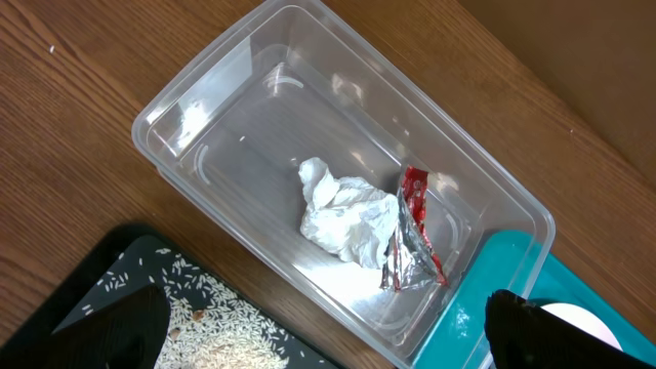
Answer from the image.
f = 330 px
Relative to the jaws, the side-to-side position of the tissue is 2.2cm right.
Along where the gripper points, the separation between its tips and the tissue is 20.2cm.
